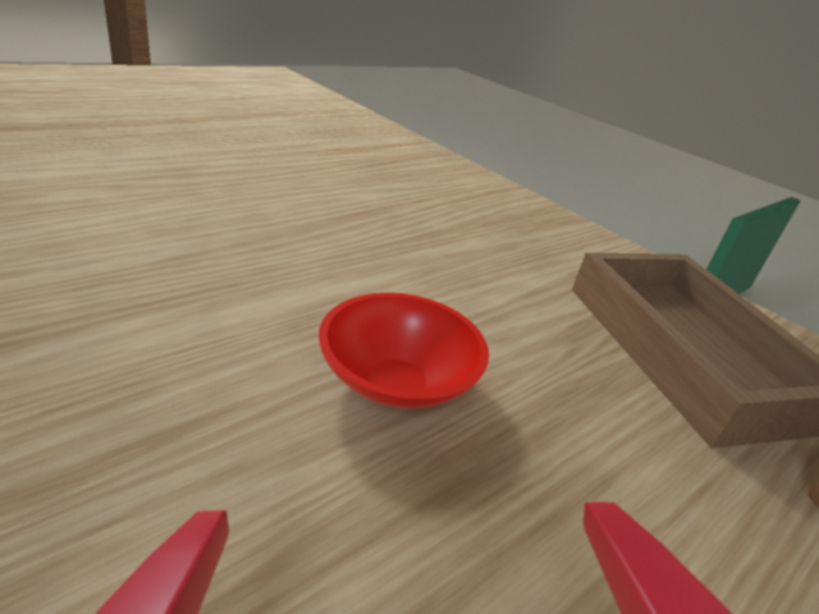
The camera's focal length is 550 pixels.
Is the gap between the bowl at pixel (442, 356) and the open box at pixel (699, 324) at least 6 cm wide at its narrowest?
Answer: yes
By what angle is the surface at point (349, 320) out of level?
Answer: 58°
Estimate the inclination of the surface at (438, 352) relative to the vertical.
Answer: 49°
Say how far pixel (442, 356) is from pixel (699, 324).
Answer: 19 cm
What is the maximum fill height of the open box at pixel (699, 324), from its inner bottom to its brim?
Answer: 2 cm
